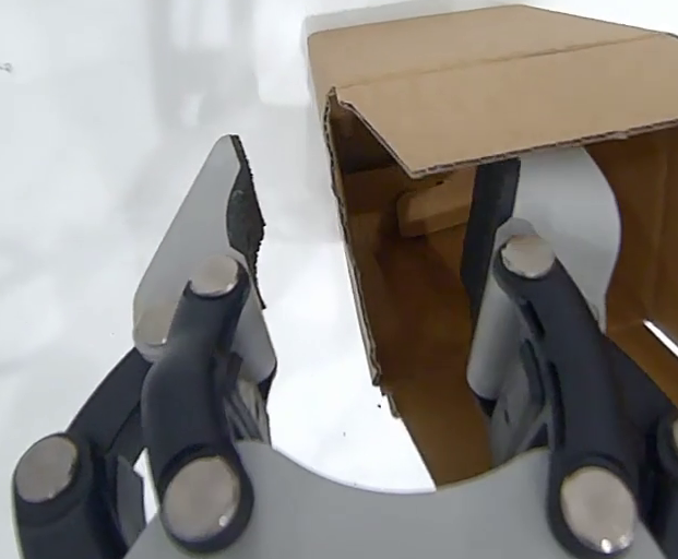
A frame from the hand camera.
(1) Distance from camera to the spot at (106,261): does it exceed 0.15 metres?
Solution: Yes
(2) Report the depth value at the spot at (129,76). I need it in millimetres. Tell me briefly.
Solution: The spot at (129,76) has a depth from the camera of 183 millimetres.
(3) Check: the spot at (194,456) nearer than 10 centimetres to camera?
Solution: Yes
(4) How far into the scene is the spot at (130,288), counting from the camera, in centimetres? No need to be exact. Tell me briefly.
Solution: The spot at (130,288) has a depth from the camera of 23 centimetres.
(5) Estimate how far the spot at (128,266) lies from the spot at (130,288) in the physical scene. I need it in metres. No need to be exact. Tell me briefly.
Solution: The 3D distance between the spot at (130,288) and the spot at (128,266) comes to 0.01 metres.
